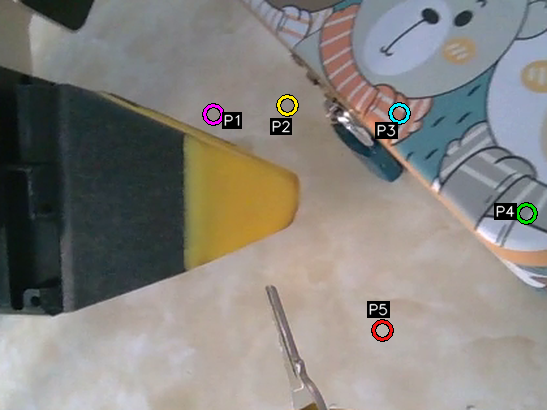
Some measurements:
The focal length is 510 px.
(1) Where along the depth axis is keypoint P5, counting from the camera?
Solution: 182 millimeters.
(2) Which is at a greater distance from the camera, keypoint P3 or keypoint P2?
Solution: Keypoint P2.
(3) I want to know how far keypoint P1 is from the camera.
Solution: 267 millimeters.
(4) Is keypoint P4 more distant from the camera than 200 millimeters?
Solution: Nope.
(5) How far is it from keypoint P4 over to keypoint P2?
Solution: 155 millimeters.
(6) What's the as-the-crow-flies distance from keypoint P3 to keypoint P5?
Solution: 90 millimeters.
